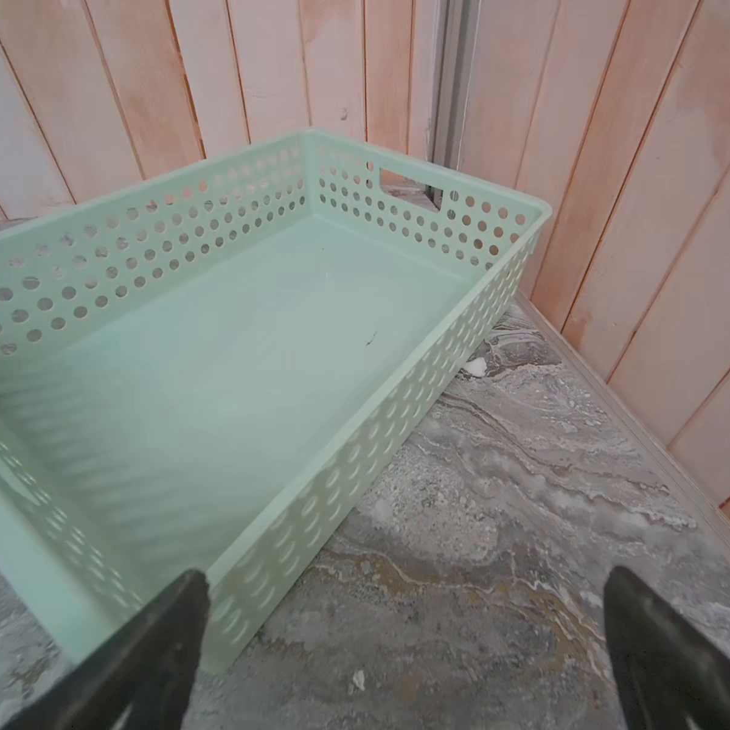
the basket seen at (154, 373) left/right of gripper - Left.
forward gap from fingertips along the tool axis to the basket seen at (154, 373) - 0.181 m.
